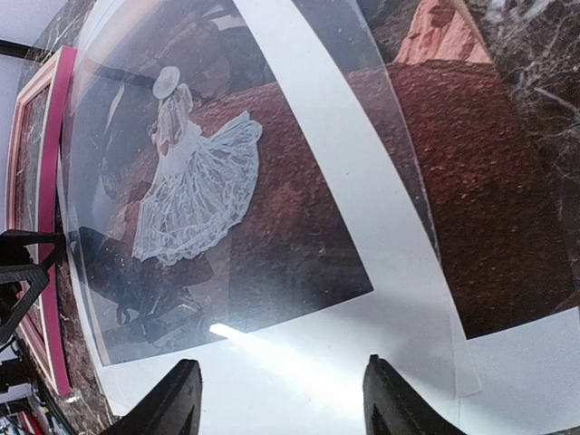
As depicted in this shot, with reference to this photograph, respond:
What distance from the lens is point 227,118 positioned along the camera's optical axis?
0.462 ft

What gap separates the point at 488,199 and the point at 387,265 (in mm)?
41

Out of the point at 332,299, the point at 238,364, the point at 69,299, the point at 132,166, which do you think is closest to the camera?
the point at 332,299

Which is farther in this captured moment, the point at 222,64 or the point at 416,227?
the point at 222,64

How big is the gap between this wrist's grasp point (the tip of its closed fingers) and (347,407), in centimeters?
4.0

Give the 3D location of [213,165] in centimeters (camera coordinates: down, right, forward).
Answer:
(-2.5, -3.3, 14.6)

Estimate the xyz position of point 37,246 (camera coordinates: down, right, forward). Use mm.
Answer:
(29, -257, 256)

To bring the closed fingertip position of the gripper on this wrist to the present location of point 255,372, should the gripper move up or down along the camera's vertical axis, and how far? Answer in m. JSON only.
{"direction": "down", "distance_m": 0.021}

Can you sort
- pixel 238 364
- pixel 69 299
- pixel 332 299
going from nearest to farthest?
pixel 332 299
pixel 238 364
pixel 69 299

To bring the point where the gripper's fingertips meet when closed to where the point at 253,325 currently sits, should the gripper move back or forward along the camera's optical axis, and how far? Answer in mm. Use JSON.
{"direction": "forward", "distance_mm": 41}

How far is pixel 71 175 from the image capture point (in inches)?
9.89

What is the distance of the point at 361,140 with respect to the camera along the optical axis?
0.107 m

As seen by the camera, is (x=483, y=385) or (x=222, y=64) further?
(x=222, y=64)

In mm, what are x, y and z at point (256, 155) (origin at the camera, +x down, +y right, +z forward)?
(-27, -11, 132)

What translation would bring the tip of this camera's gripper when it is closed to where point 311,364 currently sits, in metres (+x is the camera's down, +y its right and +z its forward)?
(0.009, 0.012, 0.025)

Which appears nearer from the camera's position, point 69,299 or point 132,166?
point 132,166

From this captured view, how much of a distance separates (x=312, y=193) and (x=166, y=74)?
4.86 inches

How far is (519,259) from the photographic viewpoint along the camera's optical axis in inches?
3.09

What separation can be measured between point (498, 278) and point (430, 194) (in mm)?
37

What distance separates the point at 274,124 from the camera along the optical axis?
12.7 cm

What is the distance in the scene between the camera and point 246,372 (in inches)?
5.42

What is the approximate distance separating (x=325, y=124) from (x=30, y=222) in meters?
0.477

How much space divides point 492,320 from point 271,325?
89 millimetres

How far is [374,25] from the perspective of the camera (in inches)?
4.04

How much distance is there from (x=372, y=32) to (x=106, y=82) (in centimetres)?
21.5

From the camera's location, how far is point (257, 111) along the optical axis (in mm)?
131

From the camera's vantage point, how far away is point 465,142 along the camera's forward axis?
0.287 ft
